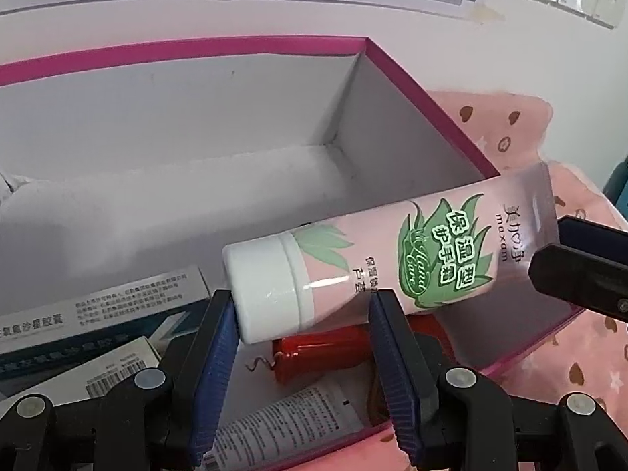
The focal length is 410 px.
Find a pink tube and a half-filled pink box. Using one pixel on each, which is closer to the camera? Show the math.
Pink tube: pixel (391, 260), depth ≈ 13.7 cm
Half-filled pink box: pixel (170, 50), depth ≈ 23.9 cm
Depths: 13.7 < 23.9
Answer: pink tube
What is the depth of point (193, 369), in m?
0.08
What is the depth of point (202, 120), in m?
0.29
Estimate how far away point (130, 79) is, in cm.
24.1
